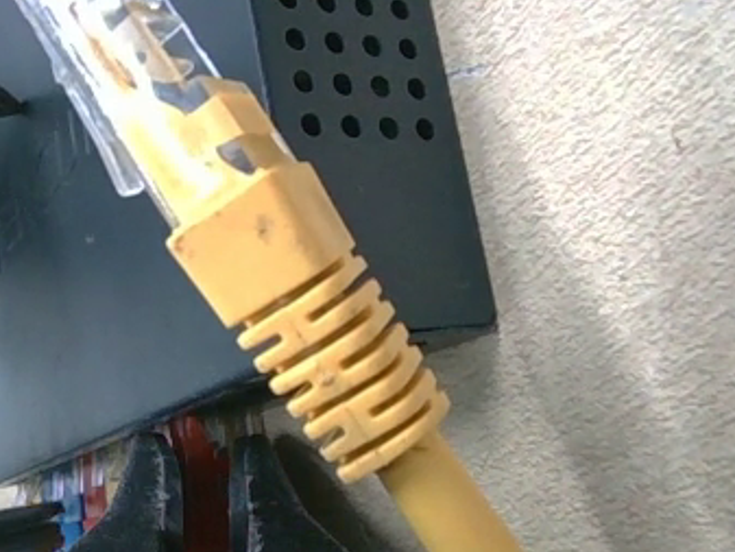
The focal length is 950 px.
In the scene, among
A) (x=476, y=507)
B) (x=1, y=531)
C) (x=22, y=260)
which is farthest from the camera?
(x=22, y=260)

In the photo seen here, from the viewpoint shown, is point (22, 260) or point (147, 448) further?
point (22, 260)

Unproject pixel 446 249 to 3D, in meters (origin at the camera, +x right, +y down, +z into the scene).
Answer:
(0.008, -0.003, 0.107)

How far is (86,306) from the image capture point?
0.150 metres

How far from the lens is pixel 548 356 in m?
0.102

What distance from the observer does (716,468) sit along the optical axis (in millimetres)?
86

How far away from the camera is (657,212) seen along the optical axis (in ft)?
0.300

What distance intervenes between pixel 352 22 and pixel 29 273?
0.308 feet

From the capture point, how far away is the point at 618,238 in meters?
0.095

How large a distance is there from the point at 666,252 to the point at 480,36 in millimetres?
34

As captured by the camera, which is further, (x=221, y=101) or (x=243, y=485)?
(x=243, y=485)

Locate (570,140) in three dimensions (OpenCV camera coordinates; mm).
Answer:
(20, -13, 100)

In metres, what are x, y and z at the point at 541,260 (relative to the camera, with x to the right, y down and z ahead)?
(0.018, -0.001, 0.103)

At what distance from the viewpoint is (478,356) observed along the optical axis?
11.1 centimetres

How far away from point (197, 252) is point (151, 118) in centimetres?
1.2

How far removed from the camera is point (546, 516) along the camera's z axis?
0.103m

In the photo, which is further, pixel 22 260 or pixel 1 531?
pixel 22 260

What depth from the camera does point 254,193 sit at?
0.250 feet

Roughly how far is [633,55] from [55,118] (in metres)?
0.102

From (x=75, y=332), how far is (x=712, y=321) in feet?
0.340

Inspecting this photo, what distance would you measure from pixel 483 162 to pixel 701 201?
2.8cm

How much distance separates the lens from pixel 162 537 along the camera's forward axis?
0.094 m

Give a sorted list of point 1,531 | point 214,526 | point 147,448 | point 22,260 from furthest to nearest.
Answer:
point 22,260 > point 1,531 > point 147,448 > point 214,526
